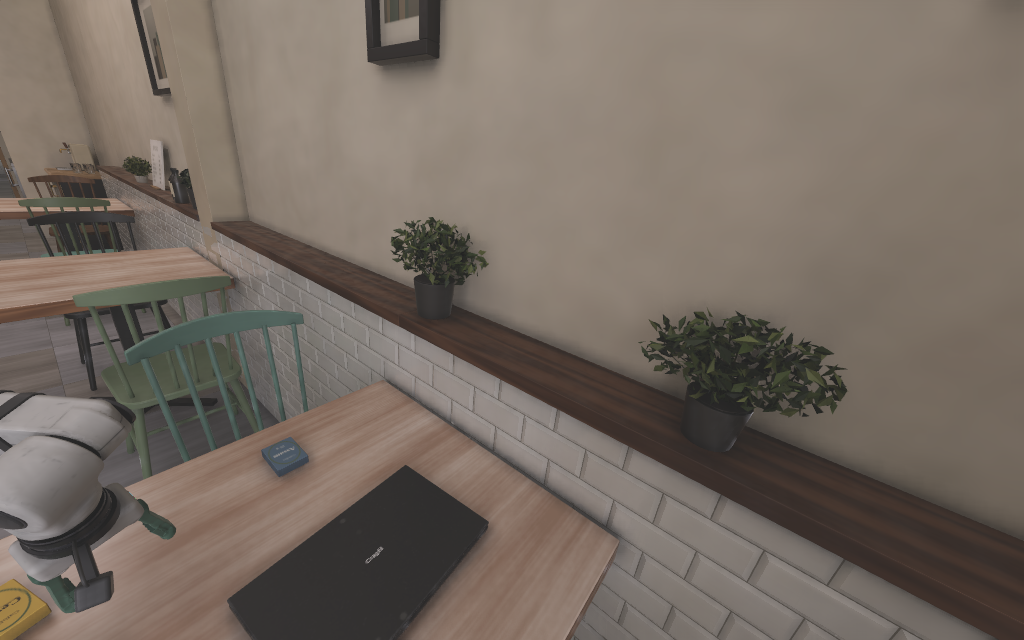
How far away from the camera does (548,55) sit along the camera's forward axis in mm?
717

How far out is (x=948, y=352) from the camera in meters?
0.482

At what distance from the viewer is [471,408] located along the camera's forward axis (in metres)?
0.893

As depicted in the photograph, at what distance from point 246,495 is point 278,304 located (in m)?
1.043

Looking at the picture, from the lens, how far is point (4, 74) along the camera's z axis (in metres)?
4.021

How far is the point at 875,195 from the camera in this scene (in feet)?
1.602

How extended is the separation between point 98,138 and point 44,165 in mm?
854

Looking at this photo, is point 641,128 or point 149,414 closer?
point 641,128

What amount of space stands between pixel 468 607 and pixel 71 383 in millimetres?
2916

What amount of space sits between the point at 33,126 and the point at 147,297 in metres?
5.817

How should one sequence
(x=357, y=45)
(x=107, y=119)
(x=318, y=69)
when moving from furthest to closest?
(x=107, y=119) > (x=318, y=69) > (x=357, y=45)

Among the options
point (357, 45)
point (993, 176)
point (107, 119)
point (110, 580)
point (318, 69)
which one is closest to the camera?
point (110, 580)

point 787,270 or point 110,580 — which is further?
point 787,270

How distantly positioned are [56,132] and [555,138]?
7001 mm

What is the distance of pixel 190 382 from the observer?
3.301ft

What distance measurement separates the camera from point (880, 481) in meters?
0.560

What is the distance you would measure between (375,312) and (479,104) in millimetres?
609

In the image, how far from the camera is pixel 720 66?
0.556m

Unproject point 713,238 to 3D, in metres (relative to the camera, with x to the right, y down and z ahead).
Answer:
(0.345, -0.140, 0.618)

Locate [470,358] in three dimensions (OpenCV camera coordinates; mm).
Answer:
(-95, 88, 829)

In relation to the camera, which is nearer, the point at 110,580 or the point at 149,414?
the point at 110,580

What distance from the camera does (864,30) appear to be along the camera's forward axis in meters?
0.459

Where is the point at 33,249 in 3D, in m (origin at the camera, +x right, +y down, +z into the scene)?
(-5.514, -0.812, 4.158)
